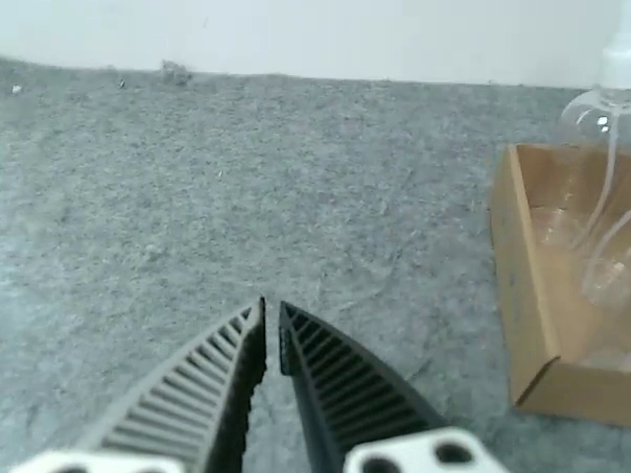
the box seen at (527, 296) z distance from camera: 9 inches.
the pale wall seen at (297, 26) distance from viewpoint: 17 inches.
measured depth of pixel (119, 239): 12 inches.
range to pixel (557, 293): 11 inches.
